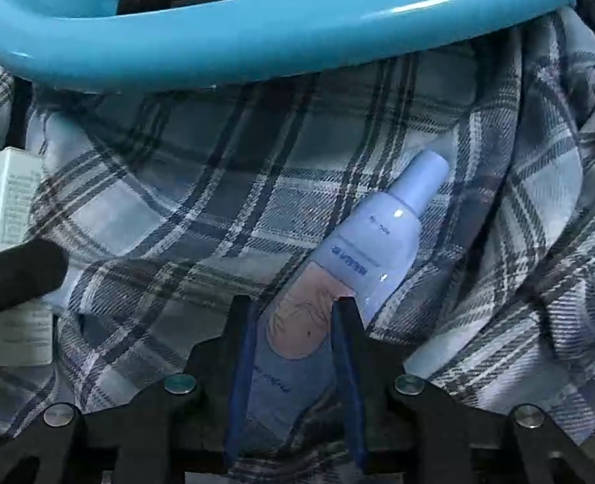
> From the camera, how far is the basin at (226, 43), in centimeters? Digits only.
7.8
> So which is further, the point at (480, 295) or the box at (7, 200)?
box at (7, 200)
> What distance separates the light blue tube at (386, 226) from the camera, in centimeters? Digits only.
11.9
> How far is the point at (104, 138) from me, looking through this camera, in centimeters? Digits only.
17.2
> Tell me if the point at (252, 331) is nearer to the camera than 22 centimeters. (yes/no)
Yes.
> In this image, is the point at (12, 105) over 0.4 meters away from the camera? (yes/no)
No.
